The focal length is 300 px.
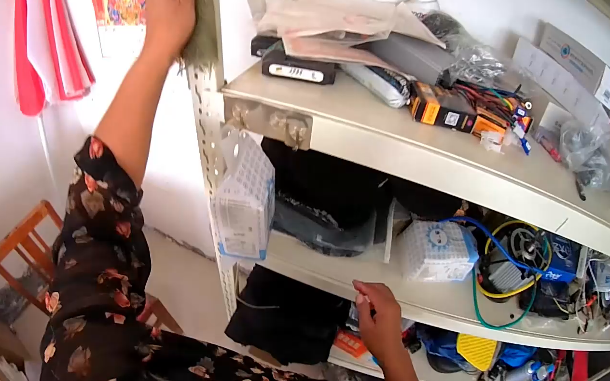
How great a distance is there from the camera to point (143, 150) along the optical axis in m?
0.304

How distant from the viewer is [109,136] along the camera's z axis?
268mm

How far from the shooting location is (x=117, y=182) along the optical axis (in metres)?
0.274

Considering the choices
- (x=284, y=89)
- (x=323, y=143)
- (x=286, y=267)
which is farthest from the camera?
(x=286, y=267)

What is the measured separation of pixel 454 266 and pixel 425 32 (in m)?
0.479

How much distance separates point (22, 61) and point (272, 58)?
113.5 cm

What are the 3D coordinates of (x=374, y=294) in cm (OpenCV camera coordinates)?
(11.8, 16.6, 45.1)

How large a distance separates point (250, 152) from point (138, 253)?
0.238m

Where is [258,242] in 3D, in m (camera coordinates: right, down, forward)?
(-0.077, 0.090, 0.503)

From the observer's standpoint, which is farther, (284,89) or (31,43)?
(31,43)

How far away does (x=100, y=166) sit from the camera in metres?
0.261

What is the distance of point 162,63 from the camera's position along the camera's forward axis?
0.275m

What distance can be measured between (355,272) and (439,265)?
0.629 ft

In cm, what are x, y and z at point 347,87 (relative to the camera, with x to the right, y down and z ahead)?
(7.2, -16.0, 45.1)

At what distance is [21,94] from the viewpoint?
799mm

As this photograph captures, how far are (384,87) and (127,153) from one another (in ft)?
1.150

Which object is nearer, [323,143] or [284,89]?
[323,143]

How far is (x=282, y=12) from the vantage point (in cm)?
44.3

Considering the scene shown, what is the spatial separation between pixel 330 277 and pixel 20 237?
1047 millimetres

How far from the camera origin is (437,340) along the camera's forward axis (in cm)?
90.3

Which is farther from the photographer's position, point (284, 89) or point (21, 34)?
point (21, 34)

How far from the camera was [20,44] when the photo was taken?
65.1 cm

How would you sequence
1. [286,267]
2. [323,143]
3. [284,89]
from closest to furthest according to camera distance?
[323,143], [284,89], [286,267]
